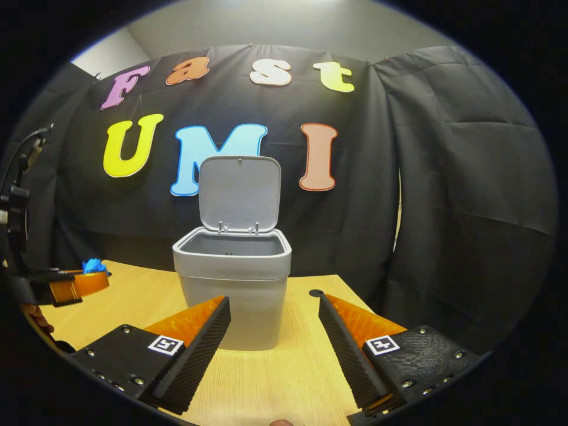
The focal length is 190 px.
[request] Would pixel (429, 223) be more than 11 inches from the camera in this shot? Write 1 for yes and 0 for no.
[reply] 1
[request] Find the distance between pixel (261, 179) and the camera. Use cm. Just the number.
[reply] 42.0
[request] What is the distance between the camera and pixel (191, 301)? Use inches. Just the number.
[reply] 9.8
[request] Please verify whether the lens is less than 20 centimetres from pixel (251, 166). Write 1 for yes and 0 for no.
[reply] 0
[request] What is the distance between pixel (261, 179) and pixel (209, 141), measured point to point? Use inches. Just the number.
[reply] 13.7
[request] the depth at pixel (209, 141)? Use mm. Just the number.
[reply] 593
